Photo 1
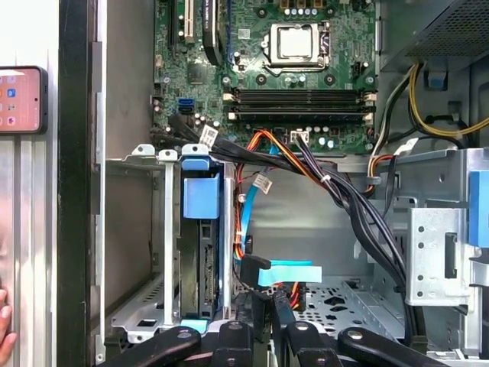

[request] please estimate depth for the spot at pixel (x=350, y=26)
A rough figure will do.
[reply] 33 cm.
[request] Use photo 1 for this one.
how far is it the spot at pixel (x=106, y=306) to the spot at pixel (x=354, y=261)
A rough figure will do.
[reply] 26 cm.
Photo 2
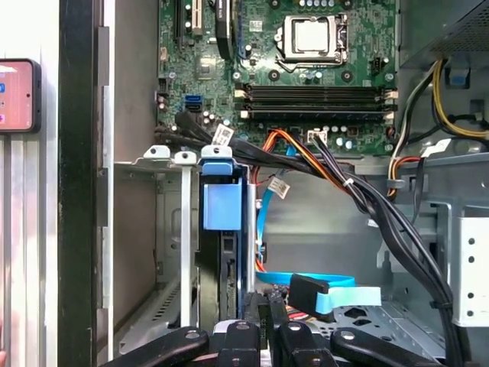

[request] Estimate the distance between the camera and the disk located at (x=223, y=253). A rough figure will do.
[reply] 18 cm.
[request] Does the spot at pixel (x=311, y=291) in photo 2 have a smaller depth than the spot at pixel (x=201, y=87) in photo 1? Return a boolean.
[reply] True
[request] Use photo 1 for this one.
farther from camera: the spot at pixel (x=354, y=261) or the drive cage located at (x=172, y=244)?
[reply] The spot at pixel (x=354, y=261).
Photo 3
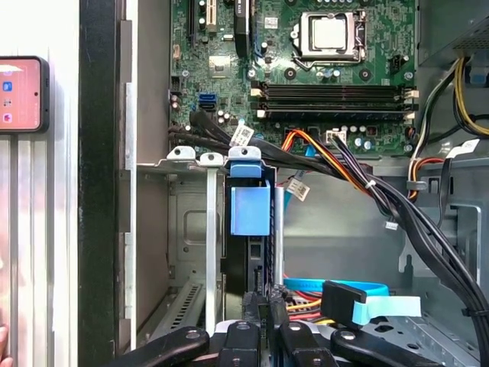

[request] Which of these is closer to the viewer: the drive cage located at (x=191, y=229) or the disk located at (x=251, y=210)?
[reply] The disk.
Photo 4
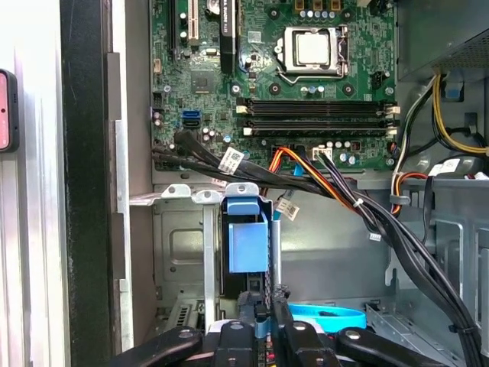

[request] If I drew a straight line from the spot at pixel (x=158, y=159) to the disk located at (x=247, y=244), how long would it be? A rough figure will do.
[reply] 14 cm.
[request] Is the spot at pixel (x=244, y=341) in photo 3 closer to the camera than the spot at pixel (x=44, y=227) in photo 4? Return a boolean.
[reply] True
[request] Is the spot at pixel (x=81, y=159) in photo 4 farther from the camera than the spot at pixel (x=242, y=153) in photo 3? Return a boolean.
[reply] False
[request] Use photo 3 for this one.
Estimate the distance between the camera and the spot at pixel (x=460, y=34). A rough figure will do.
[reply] 25 cm.
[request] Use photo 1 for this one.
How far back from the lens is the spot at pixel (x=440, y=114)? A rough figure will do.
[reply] 34 cm.
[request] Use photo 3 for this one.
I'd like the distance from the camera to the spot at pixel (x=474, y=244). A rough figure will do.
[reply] 28 cm.
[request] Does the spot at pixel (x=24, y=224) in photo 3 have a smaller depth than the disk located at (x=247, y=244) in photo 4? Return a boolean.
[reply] False
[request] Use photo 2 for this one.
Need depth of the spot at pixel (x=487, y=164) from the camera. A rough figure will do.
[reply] 19 cm.
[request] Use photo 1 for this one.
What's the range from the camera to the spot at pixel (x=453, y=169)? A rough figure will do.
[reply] 20 cm.
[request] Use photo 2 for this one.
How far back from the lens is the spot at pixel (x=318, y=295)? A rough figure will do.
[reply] 16 cm.
